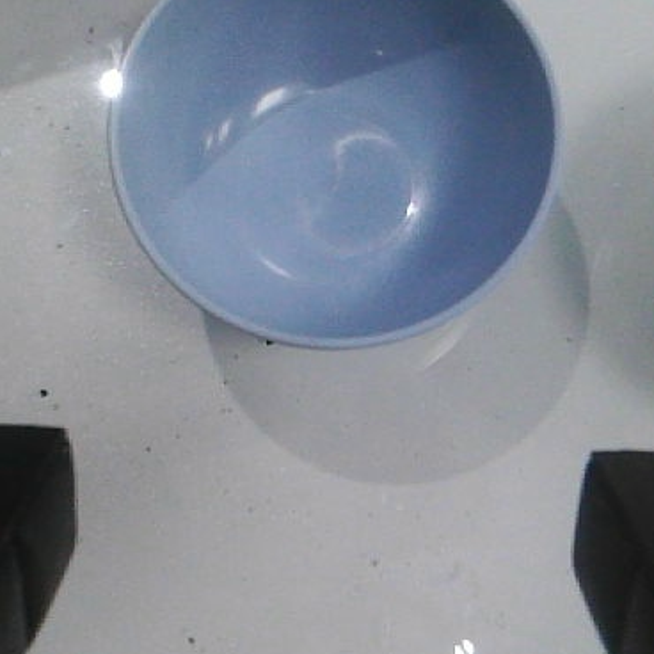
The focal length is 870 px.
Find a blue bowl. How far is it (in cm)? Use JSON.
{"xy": [333, 116], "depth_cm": 31.8}
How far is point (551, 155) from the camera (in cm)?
25.5
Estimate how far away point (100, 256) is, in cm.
30.8
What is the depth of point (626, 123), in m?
0.32
